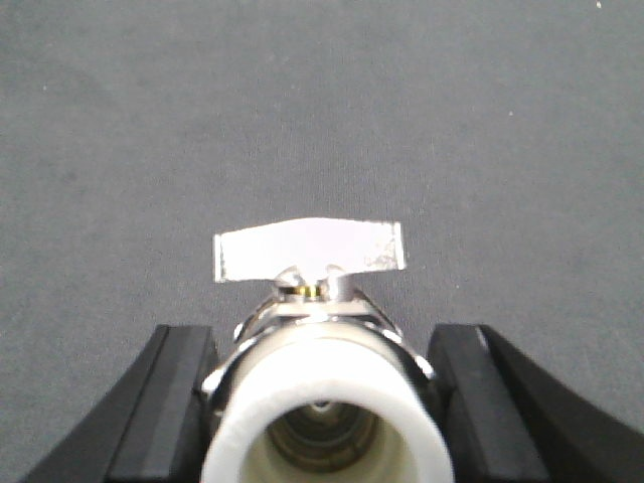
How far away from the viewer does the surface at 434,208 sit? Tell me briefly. Roughly 0.454 m from the viewpoint.
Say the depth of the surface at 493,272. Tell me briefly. 0.419 m, roughly.
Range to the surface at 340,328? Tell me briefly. I'd estimate 0.102 m.
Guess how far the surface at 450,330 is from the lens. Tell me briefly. 0.106 m from the camera.
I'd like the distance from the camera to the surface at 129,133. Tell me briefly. About 0.496 m from the camera.
